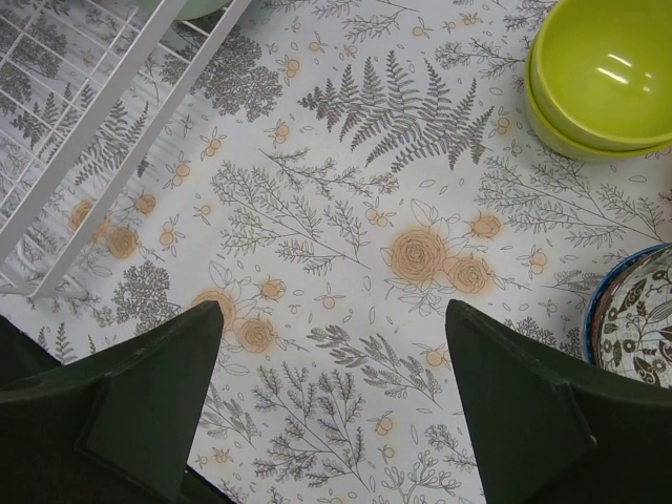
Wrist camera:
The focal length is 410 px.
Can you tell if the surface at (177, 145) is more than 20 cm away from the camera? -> yes
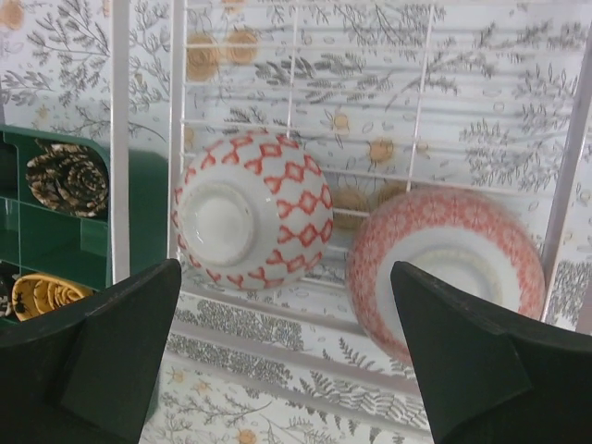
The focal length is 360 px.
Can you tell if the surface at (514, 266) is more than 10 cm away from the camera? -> yes
